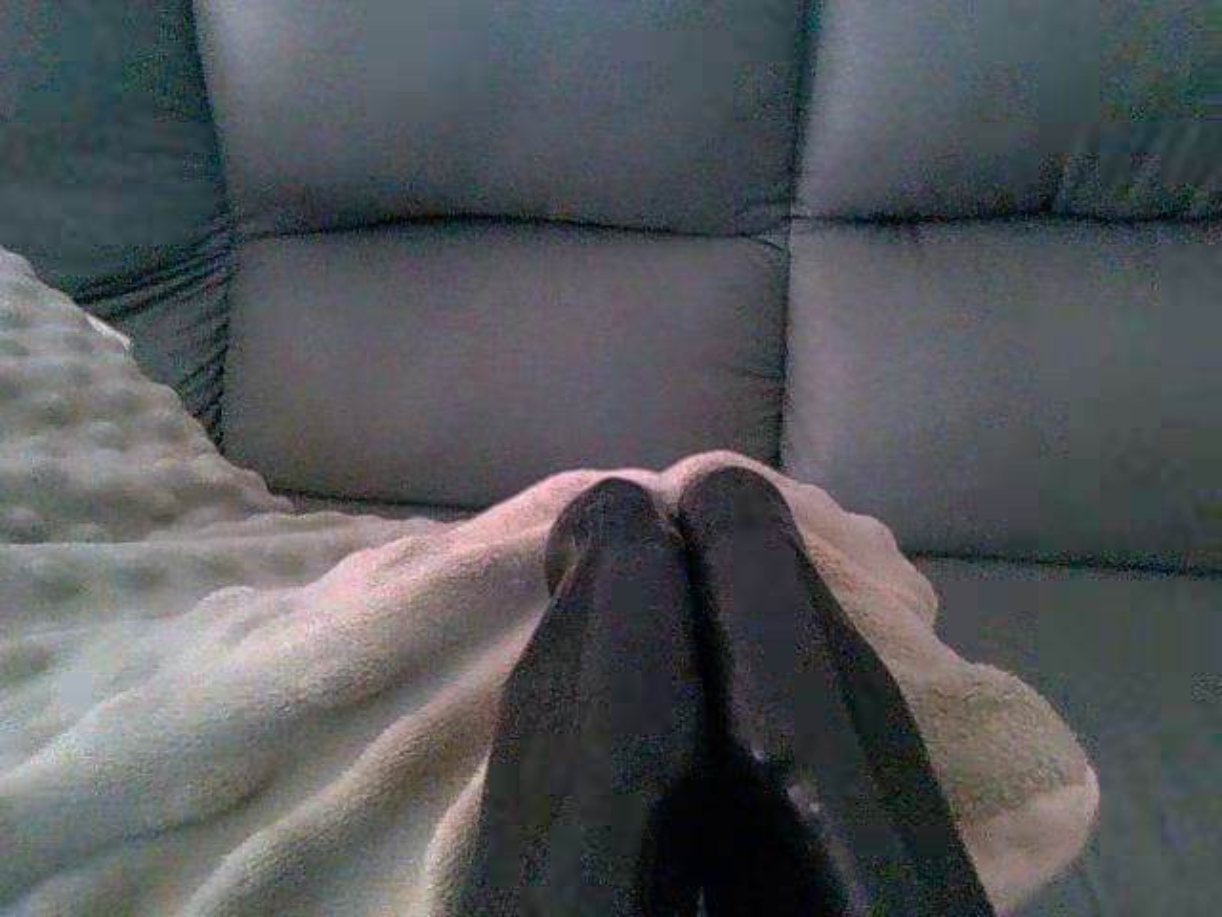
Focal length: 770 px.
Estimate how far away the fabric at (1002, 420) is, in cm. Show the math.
Physical size ~ 27.2 cm
Edge pixels: (1001, 554), (1005, 222)
Size in pixels = sqrt((1005 - 1001)**2 + (554 - 222)**2) = 332 px
Distance = focal length * physical size / size in pixels = 770 * 27.2 / 332 = 63.1 cm
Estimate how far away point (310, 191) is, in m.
0.70
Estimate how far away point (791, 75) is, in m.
0.61
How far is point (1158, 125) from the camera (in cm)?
56.1
